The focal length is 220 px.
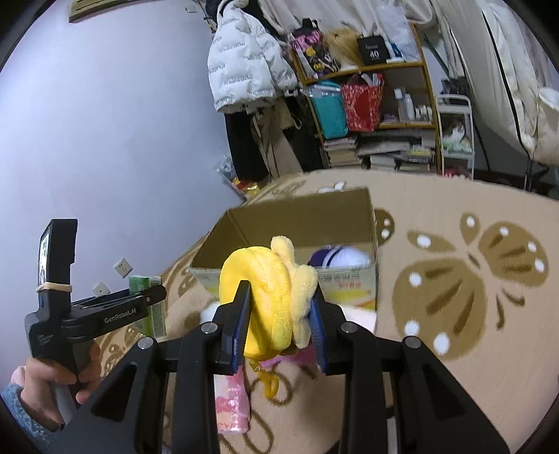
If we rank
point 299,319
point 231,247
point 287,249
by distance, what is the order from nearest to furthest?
point 299,319 < point 287,249 < point 231,247

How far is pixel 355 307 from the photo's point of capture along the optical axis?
0.227m

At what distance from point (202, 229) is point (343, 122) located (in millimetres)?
1092

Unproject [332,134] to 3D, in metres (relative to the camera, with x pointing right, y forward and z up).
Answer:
(0.300, 1.103, 0.543)

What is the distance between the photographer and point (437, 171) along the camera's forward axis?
3.001ft

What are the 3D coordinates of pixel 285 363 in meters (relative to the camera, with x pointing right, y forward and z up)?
(0.008, 0.242, -0.170)

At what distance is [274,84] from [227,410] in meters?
1.196

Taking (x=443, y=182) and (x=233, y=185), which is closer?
(x=443, y=182)

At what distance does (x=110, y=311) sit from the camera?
130 millimetres

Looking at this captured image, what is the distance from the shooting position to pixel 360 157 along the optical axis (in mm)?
1149

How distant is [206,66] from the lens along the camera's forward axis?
111.8 cm

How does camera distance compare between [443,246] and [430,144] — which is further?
[430,144]

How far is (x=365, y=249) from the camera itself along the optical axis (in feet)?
1.114

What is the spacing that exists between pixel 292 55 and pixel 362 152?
2.260ft

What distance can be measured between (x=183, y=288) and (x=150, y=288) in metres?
0.254

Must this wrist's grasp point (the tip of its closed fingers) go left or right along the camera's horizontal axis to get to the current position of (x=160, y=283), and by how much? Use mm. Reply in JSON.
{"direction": "left", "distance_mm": 148}

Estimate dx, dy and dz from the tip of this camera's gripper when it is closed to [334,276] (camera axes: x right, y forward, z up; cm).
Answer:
(5.5, 7.9, -0.8)

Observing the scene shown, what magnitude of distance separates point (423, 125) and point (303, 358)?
1139mm

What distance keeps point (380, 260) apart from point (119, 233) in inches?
49.04

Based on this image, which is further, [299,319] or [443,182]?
[443,182]

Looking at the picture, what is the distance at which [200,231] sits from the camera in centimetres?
136.6

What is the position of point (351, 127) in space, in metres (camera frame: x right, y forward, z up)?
(0.383, 0.997, 0.545)

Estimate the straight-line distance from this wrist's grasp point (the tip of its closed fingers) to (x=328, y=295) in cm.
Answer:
12.5

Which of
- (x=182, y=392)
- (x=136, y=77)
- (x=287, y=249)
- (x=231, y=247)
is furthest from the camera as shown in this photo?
(x=136, y=77)

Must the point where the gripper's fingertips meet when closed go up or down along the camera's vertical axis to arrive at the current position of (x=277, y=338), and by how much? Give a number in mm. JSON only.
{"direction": "down", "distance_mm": 20}

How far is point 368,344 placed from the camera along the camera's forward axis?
0.065 meters

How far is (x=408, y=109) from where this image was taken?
34.08 inches
